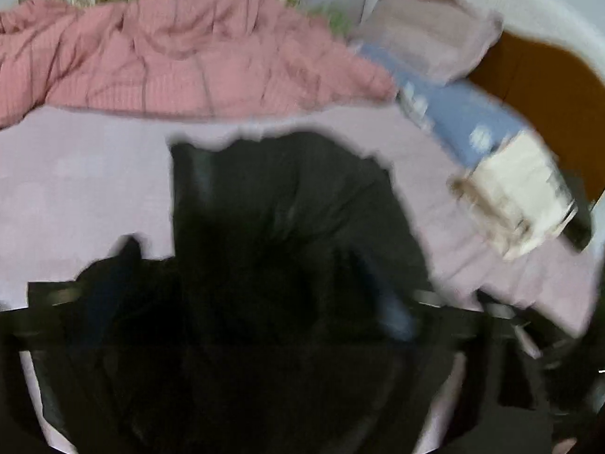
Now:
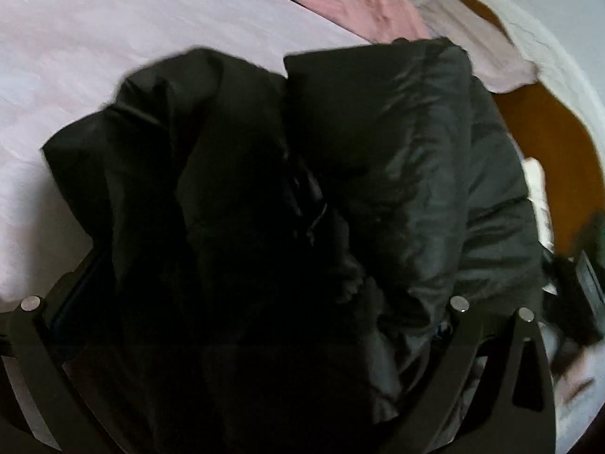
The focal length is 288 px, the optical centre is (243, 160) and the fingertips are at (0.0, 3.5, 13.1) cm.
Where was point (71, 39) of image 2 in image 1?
[44, 268]
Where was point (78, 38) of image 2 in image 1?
[49, 266]
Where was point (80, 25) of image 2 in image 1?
[47, 252]
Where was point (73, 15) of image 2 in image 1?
[41, 243]
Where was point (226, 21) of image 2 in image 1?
[147, 193]
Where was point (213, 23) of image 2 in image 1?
[139, 203]
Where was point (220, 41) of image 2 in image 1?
[142, 220]
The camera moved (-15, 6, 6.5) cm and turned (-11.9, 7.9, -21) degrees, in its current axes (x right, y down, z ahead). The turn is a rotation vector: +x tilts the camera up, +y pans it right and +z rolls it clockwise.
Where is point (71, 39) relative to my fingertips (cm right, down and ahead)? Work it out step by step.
Same point in image 1: (44, 268)
Lens distortion: too large to triangulate
Depth ≈ 15.9 cm
Right of the camera ≈ -11.8 cm
Down from the camera ≈ -8.2 cm
From the fingertips = (right, down, depth) − fingertips = (-11.8, -8.2, 15.9) − (0.0, 3.5, 13.1) = (-11.8, -11.7, 2.8) cm
Between the fingers? no
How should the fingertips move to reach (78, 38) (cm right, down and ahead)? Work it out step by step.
Same point in image 1: (49, 266)
Lens distortion: too large to triangulate
Depth ≈ 16.3 cm
Right of the camera ≈ -11.4 cm
Down from the camera ≈ -8.5 cm
From the fingertips = (right, down, depth) − fingertips = (-11.4, -8.5, 16.3) − (0.0, 3.5, 13.1) = (-11.4, -12.0, 3.2) cm
Between the fingers? no
